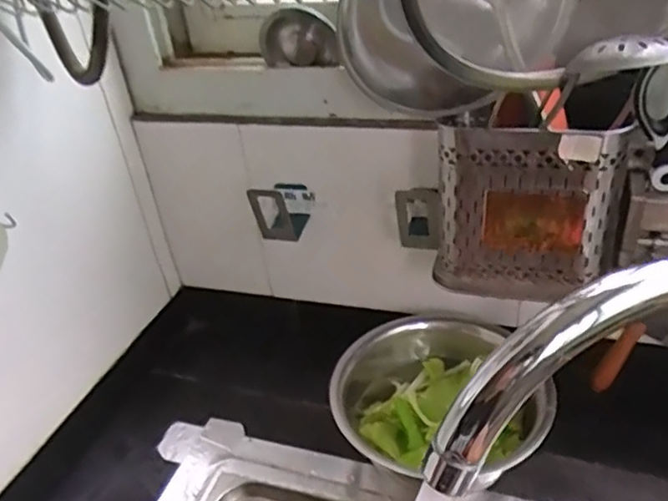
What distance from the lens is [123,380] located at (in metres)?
0.74

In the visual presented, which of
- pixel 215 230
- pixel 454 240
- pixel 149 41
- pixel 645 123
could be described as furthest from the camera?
pixel 215 230

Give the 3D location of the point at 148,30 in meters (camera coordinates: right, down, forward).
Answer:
(-0.192, -0.227, 0.646)

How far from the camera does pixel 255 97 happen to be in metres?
0.66

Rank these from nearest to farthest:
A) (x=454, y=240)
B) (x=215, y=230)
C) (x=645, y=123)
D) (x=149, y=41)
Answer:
(x=645, y=123)
(x=454, y=240)
(x=149, y=41)
(x=215, y=230)

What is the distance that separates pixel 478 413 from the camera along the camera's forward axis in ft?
0.87

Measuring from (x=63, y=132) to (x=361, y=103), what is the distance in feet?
0.98

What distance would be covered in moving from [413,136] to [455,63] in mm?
175

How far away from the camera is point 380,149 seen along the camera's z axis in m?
0.63

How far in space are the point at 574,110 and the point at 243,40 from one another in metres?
0.37

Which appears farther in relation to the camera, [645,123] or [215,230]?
[215,230]

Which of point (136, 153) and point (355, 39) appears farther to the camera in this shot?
point (136, 153)

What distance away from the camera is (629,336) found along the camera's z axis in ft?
1.96

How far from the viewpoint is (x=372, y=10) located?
1.828 feet

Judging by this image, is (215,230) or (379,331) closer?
(379,331)

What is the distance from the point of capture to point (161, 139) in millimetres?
700

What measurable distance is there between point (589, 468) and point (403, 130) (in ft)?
1.20

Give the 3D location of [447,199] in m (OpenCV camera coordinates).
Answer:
(0.098, -0.044, 0.542)

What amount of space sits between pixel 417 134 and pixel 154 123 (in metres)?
0.29

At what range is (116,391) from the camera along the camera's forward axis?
0.73 m

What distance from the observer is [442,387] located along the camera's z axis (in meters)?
0.68

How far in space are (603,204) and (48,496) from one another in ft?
1.92

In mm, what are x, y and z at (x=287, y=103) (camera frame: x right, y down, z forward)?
(-48, -153, 650)
